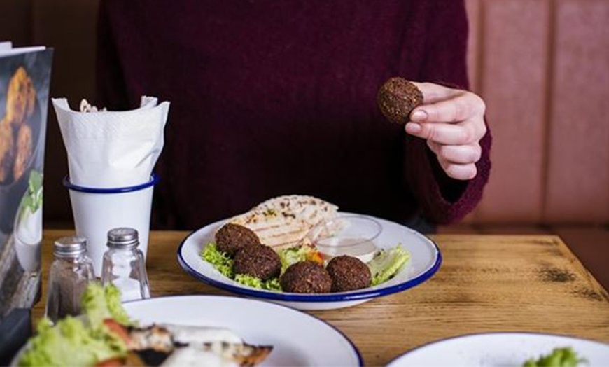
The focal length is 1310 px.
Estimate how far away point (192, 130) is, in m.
1.74
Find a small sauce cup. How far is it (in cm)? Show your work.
Position in the image: (346, 237)
Edges: (306, 237), (378, 236)
Apparent span = sqrt((378 - 306)**2 + (237 - 236)**2) = 72 px
True span ~ 7.7 cm
Depth = focal length * true span / apparent span = 1310 * 7.7 / 72 = 140.1 cm
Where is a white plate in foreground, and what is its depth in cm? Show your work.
Position in the image: (323, 301)
Edges: (182, 267), (438, 267)
Apparent span = 438 - 182 = 256 px
True span ~ 25.2 cm
Depth = focal length * true span / apparent span = 1310 * 25.2 / 256 = 129.0 cm
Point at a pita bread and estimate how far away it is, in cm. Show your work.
Position in the image: (285, 218)
Edges: (229, 221), (337, 209)
Apparent span = sqrt((337 - 229)**2 + (221 - 209)**2) = 109 px
True span ~ 11.6 cm
Depth = focal length * true span / apparent span = 1310 * 11.6 / 109 = 139.4 cm
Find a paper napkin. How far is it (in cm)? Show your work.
Position in the image: (112, 143)
Edges: (66, 149), (162, 136)
Apparent span = sqrt((162 - 66)**2 + (149 - 136)**2) = 97 px
True span ~ 9.3 cm
Depth = focal length * true span / apparent span = 1310 * 9.3 / 97 = 125.6 cm
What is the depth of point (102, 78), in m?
1.77
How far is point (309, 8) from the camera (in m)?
1.70
